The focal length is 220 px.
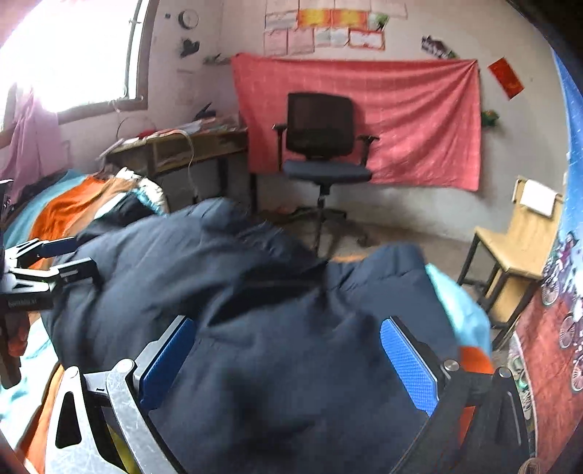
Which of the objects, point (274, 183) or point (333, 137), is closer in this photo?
point (333, 137)

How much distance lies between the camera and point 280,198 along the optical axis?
5.899ft

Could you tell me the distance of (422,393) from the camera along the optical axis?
0.199 ft

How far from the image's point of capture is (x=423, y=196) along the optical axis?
143.5 cm

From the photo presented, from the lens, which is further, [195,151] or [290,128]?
[290,128]

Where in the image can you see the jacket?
(255, 277)

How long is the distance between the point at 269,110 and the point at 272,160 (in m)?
0.39

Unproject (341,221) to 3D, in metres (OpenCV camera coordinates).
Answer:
(0.345, -0.203, 1.426)

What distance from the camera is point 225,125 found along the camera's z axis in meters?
1.31

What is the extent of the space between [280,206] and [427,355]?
1823 millimetres

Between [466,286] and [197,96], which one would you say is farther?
[197,96]

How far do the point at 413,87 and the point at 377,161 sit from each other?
0.66 meters

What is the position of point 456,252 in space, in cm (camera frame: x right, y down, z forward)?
(124.0, -0.1, 131.9)

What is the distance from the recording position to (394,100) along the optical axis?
1.15m

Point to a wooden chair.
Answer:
(517, 248)

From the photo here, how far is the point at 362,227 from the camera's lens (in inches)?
63.57

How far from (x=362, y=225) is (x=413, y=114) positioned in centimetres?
95.1

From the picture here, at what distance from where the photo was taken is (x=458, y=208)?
1.36m

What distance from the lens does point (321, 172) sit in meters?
1.08
